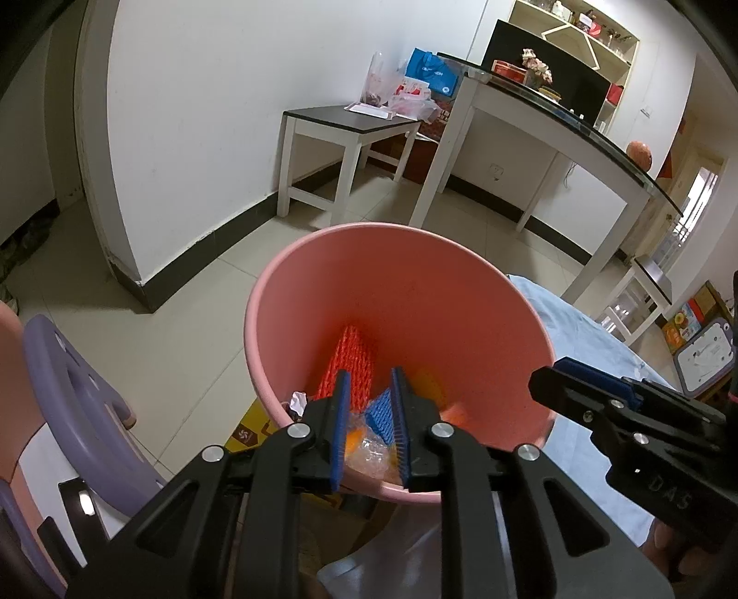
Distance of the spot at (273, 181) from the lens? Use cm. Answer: 98.4
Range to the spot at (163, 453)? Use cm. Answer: 43.9
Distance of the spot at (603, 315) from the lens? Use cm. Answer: 124.7
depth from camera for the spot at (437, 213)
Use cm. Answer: 150.3
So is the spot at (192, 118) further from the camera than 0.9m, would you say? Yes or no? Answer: No.
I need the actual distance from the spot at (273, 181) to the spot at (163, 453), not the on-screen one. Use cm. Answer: 97.8
